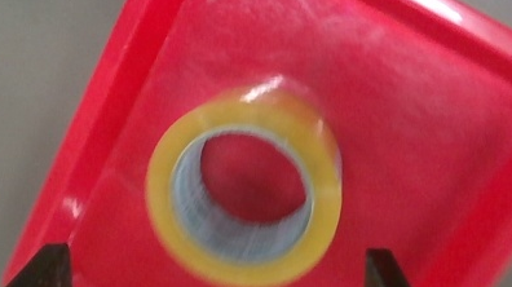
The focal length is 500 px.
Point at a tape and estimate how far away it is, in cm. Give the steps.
Location: (239, 255)
Edges: (148, 210), (339, 173)
Apparent size = √((339 - 148)² + (210 - 173)²) = 195 px
True size ≈ 11.2 cm
Depth = focal length · true size / apparent size = 500 · 11.2 / 195 = 28.7 cm
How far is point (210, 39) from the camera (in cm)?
32.0
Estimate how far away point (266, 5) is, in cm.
30.9
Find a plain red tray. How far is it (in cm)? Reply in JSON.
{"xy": [466, 126], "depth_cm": 29.7}
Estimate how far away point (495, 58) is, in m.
0.27
